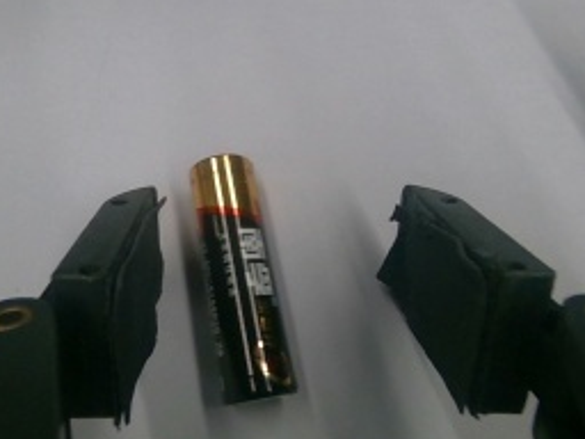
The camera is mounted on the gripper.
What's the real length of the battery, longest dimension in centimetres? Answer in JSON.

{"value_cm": 4.8}

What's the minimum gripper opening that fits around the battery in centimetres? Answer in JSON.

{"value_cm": 1.3}

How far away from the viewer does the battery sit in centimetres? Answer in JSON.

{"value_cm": 9.5}

